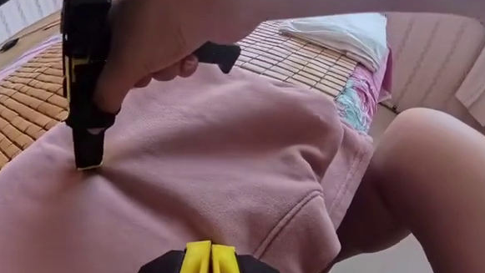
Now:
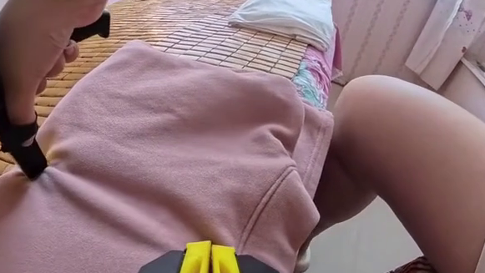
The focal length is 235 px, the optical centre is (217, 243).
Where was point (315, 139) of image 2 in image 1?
[351, 164]
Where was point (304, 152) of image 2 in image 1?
[337, 177]
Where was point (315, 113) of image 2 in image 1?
[354, 137]
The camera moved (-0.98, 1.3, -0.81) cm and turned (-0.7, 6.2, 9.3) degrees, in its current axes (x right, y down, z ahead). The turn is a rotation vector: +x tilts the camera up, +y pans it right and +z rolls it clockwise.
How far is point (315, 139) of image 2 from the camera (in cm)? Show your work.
Match in image 1: (351, 164)
Lens distortion: too large to triangulate
Depth by eye: about 29.2 cm
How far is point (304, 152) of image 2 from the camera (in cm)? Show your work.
Match in image 1: (337, 177)
Lens distortion: too large to triangulate
Depth by eye: about 27.8 cm
